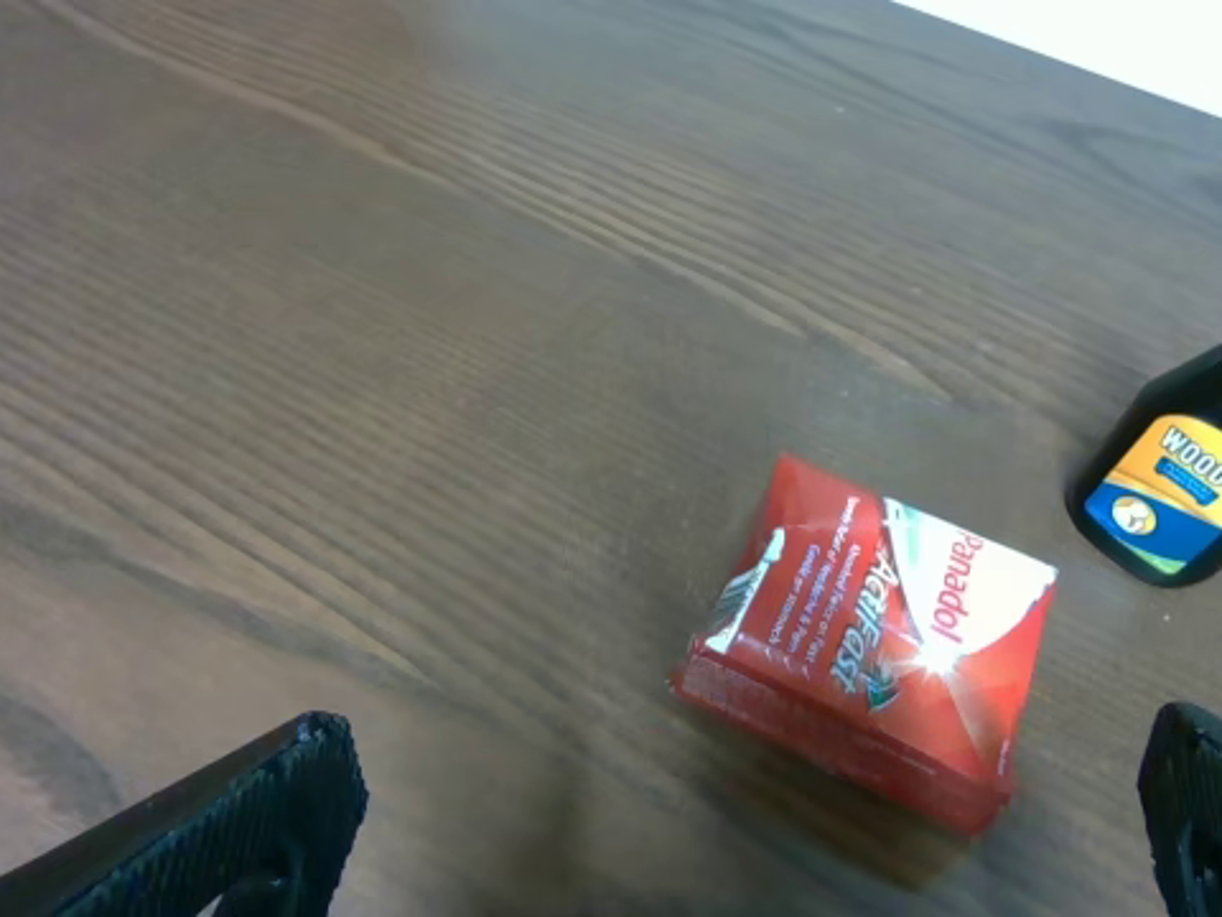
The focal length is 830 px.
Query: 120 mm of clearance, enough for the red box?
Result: yes
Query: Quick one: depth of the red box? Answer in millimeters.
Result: 202 mm
